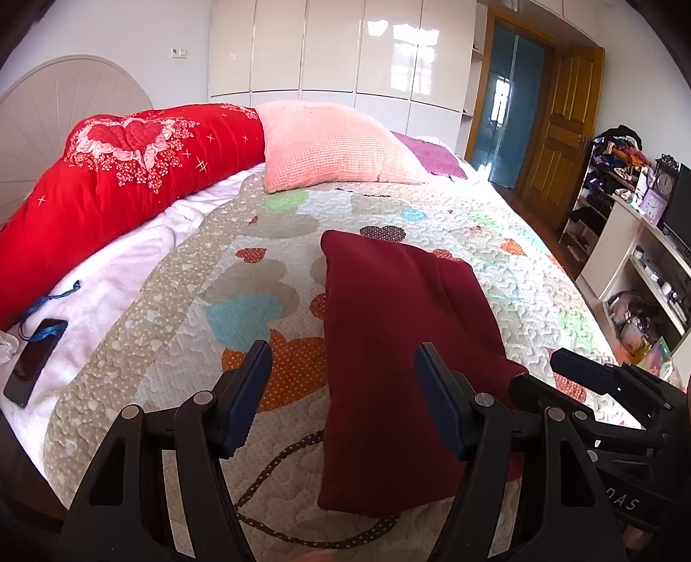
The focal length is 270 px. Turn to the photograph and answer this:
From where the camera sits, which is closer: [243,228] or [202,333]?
[202,333]

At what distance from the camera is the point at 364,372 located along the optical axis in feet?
0.581

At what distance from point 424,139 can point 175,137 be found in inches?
40.61

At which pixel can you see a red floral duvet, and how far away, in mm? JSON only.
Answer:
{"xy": [128, 172], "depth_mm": 330}

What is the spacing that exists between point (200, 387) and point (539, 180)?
3.190m

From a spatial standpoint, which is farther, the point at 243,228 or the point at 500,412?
the point at 243,228

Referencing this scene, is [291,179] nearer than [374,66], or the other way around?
[291,179]

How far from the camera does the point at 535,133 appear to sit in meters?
2.132

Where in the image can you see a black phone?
(34, 360)

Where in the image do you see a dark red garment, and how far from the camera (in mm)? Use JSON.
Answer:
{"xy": [389, 354], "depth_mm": 187}

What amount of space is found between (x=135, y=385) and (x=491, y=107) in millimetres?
3479

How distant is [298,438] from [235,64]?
2.425 metres

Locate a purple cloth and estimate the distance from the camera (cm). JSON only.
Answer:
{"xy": [432, 157], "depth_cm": 80.4}

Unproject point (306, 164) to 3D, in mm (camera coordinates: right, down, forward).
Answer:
(-81, -242, 516)

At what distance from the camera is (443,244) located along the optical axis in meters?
0.430

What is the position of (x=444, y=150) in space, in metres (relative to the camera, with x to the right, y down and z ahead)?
(0.397, -0.522, 0.928)

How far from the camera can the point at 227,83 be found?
1.588 m

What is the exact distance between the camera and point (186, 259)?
337 millimetres

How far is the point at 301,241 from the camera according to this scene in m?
0.404

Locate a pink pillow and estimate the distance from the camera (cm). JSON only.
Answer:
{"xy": [333, 146], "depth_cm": 52.6}

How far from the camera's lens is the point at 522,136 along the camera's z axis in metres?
2.339

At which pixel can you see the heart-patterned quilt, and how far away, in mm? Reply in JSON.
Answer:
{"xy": [180, 346], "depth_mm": 233}

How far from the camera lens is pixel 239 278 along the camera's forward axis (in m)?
0.326
